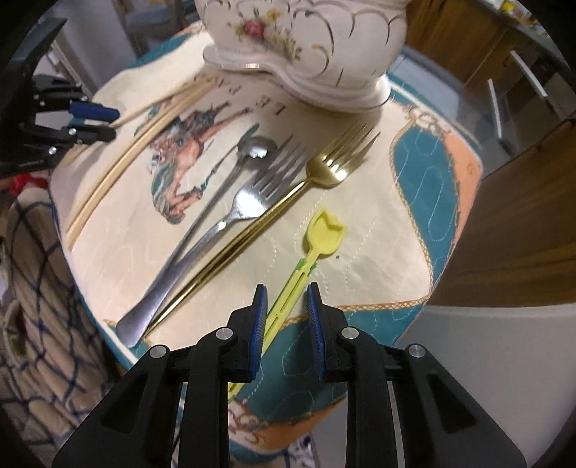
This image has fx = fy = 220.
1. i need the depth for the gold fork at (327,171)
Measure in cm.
14.7 centimetres
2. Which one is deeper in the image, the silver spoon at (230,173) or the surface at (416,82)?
the surface at (416,82)
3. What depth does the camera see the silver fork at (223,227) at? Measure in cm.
13.6 centimetres
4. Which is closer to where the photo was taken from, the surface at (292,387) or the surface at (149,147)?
the surface at (292,387)
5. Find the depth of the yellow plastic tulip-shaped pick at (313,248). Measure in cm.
13.0 centimetres
